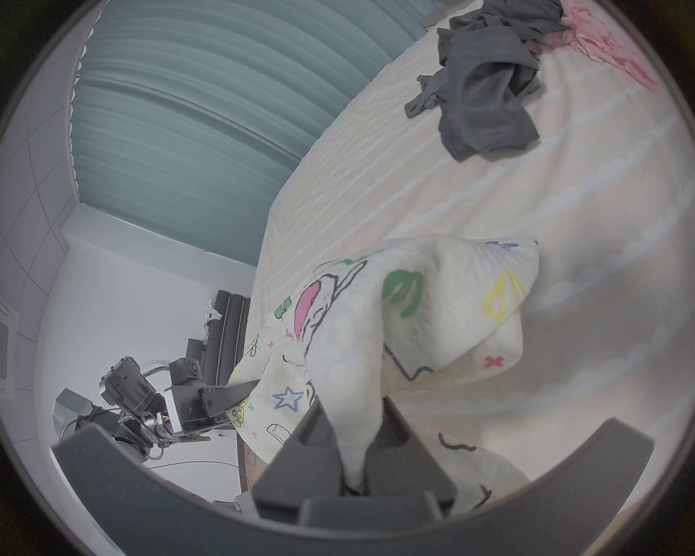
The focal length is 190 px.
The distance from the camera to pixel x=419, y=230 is twenty-four centimetres.
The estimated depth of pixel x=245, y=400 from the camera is fifteen centimetres.
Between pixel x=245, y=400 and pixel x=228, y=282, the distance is two hundred forty-six centimetres.
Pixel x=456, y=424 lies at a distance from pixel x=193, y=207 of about two hundred thirty-three centimetres.
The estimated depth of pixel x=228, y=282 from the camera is two hundred sixteen centimetres.
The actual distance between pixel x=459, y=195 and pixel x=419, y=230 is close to seven centimetres.
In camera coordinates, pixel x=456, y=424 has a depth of thirteen centimetres.
